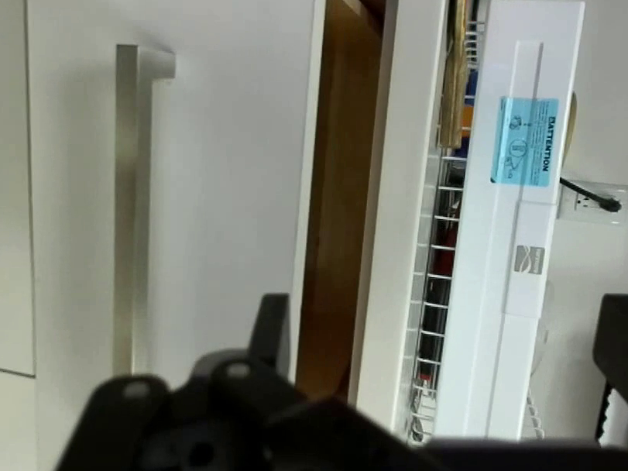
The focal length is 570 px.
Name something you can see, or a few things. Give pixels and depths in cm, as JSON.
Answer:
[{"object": "white tray", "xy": [502, 242], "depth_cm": 63.8}]

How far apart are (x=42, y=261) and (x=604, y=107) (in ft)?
3.65

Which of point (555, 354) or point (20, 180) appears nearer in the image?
point (20, 180)

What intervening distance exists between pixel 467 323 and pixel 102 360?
0.42 meters

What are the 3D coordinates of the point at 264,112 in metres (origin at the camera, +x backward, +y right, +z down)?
(-0.548, -0.047, -0.117)

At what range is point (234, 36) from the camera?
0.55m

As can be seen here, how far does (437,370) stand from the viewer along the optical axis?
692 millimetres

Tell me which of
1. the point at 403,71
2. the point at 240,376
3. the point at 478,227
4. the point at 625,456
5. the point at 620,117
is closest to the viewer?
the point at 625,456

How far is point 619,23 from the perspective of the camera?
1173mm

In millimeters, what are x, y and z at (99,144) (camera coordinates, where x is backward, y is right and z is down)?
(-610, -225, -95)

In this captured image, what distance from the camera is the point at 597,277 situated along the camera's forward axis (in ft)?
4.08

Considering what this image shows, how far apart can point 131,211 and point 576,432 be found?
3.954 feet

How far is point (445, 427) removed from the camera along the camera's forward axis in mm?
677

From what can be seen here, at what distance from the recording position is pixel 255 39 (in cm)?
54.2

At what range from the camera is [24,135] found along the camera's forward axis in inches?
25.09

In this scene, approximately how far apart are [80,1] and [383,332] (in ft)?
1.48

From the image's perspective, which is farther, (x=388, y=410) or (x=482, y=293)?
(x=482, y=293)

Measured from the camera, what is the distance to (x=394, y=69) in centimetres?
48.3
